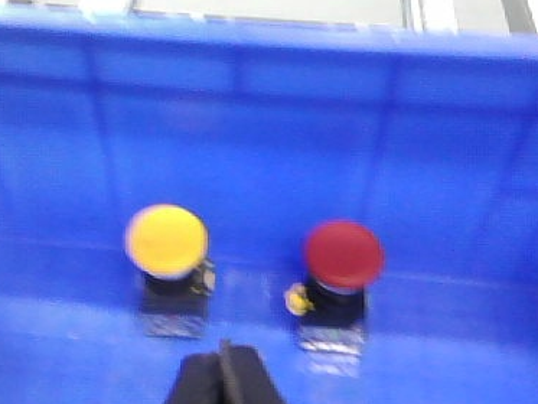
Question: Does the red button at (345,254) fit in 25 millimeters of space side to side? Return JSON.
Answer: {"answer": false}

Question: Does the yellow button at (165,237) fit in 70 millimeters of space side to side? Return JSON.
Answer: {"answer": true}

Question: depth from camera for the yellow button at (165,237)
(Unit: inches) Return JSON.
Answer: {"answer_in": 13.0}

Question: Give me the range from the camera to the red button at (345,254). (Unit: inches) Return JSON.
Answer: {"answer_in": 12.9}

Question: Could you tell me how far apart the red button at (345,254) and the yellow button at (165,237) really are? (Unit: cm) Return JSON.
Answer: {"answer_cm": 8.4}

